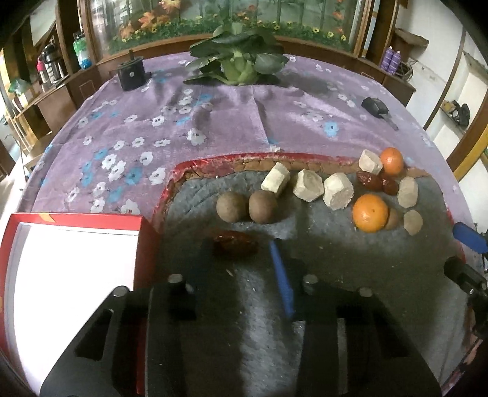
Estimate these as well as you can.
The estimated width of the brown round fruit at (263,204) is 2.0 centimeters.
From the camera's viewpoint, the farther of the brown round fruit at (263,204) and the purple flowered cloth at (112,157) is the purple flowered cloth.
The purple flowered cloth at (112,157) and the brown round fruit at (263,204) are 18.9 centimeters apart.
